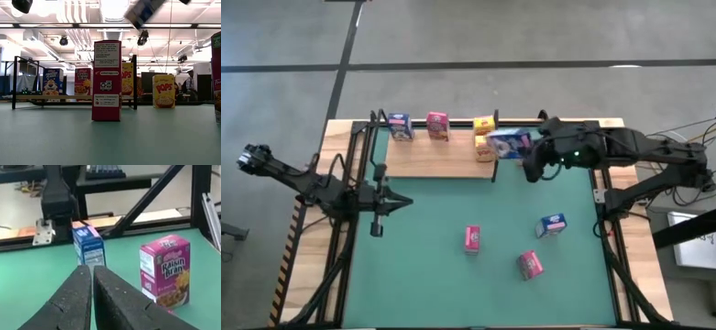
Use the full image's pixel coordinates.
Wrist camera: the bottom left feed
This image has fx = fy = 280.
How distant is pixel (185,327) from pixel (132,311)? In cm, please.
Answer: 1.3 cm
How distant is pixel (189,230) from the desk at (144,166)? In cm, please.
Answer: 55.5 cm
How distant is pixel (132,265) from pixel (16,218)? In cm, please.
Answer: 286.2 cm
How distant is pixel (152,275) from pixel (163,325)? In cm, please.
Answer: 42.3 cm
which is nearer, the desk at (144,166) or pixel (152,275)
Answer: pixel (152,275)
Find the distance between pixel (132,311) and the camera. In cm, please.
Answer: 7.2 cm
